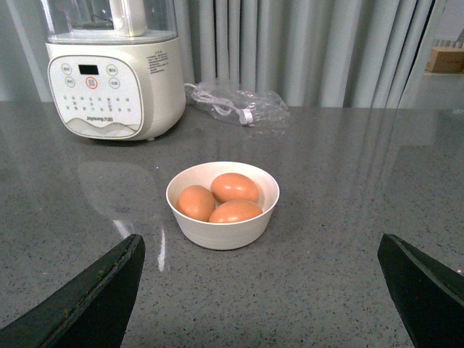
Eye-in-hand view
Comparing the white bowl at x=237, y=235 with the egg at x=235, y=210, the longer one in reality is the white bowl.
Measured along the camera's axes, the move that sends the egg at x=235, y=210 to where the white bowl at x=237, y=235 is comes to 0.001 m to the right, 0.022 m down and 0.006 m back.
